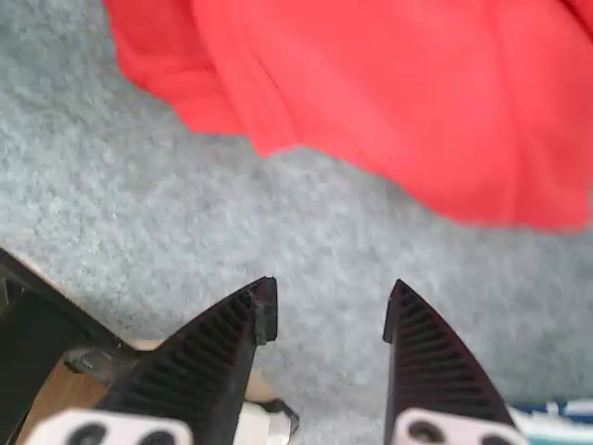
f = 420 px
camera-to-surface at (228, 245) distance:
19.4 centimetres
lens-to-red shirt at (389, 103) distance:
15.1 centimetres
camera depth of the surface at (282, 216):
18.2 centimetres
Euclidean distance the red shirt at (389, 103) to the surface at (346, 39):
2.7 centimetres
